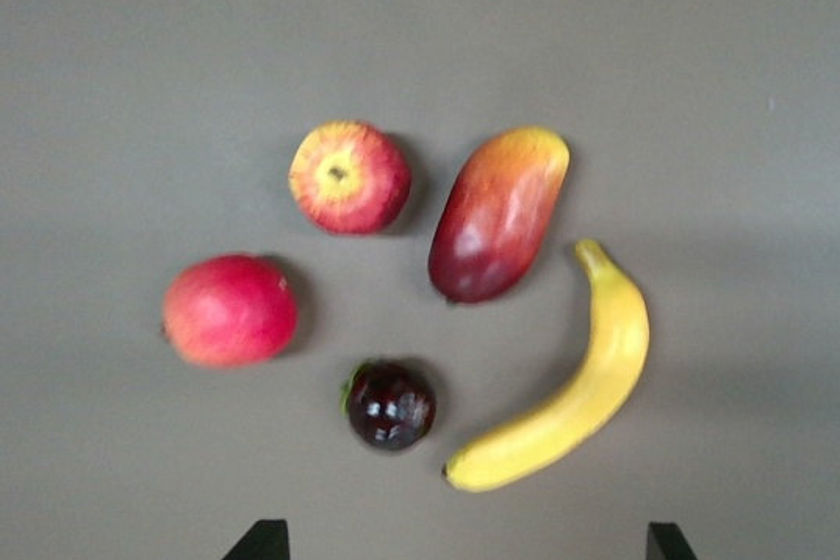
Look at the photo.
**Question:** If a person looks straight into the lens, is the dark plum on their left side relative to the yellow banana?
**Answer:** No.

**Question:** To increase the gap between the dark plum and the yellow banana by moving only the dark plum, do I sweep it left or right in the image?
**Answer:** Left.

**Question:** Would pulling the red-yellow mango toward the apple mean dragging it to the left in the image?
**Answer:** Yes.

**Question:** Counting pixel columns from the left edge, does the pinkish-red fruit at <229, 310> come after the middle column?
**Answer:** No.

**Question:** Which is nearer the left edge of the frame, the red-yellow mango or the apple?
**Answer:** The apple.

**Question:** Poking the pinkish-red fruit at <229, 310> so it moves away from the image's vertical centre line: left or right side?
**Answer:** Right.

